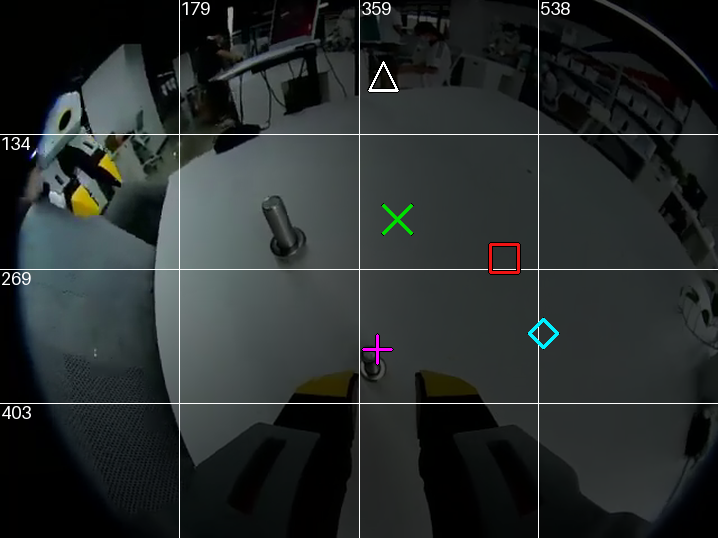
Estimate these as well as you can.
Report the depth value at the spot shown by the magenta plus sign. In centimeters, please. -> Roughly 18.1 cm
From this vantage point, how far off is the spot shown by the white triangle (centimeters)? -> Roughly 184.8 cm
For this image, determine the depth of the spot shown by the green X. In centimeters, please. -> Roughly 25.7 cm
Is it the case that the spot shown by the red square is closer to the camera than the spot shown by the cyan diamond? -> No
